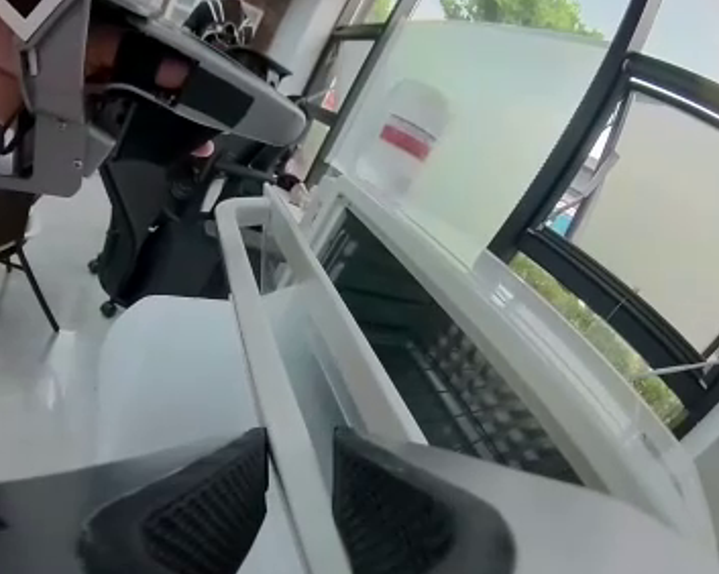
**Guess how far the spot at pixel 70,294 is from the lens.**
91.5 cm

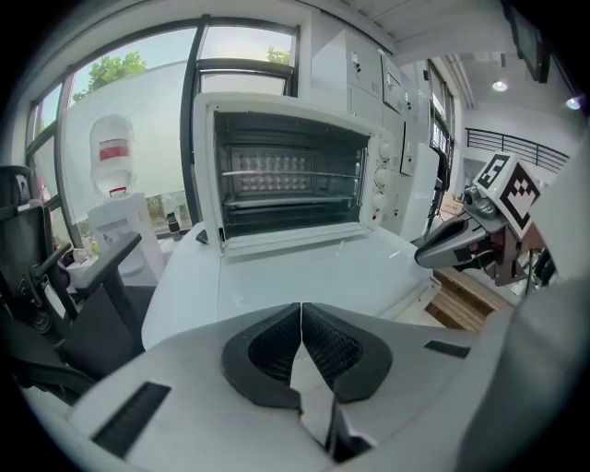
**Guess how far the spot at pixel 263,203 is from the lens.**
26.3 cm

